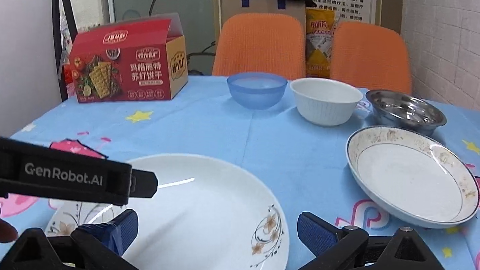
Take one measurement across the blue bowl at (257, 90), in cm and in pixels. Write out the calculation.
Actual size ≈ 8.7 cm
Edge pixels: (229, 90), (284, 92)
Size in the image = √((284 − 229)² + (92 − 90)²) = 55 px
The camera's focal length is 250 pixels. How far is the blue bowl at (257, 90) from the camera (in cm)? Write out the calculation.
Depth = focal length × actual size ÷ size in the image = 250 × 8.7 ÷ 55 = 39.5 cm
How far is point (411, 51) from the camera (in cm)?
94.4
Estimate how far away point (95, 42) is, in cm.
42.8
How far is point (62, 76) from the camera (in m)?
0.671
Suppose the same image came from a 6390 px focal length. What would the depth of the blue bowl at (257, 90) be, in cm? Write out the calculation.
Depth = focal length × actual size ÷ size in the image = 6390 × 8.7 ÷ 55 = 1010.8 cm
